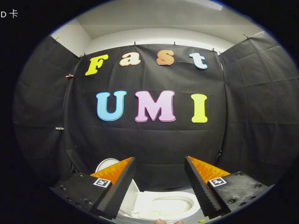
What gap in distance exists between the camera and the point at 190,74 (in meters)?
0.907

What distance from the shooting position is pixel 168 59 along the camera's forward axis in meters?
0.959

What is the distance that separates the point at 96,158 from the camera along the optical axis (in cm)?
89.7

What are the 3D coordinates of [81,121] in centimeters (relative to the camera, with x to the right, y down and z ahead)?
(-78.3, 12.4, 93.2)

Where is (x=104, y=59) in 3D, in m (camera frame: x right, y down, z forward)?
(-0.612, -0.760, 1.027)

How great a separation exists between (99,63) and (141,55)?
55.2 cm

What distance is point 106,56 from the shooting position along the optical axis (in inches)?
40.71

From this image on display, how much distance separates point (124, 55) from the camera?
1021 mm

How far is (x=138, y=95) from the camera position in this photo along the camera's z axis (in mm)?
937

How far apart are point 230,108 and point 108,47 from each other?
181.5 cm

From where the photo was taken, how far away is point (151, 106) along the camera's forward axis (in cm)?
91.5

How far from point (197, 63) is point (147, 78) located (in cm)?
59.7

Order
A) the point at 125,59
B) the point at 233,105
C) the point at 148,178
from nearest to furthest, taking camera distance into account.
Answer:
1. the point at 233,105
2. the point at 148,178
3. the point at 125,59

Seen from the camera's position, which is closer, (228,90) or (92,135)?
(228,90)

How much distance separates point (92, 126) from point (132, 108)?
496mm

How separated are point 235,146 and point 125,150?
1.075 m

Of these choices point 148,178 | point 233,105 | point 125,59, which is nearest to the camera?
point 233,105

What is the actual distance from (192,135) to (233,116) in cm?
46.6

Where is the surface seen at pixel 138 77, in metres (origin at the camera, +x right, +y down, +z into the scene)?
(-0.124, -0.401, 0.967)

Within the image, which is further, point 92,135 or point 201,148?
point 92,135

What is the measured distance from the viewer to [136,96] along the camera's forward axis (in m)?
0.938

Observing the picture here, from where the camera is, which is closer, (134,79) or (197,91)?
(197,91)

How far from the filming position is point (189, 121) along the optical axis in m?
0.862
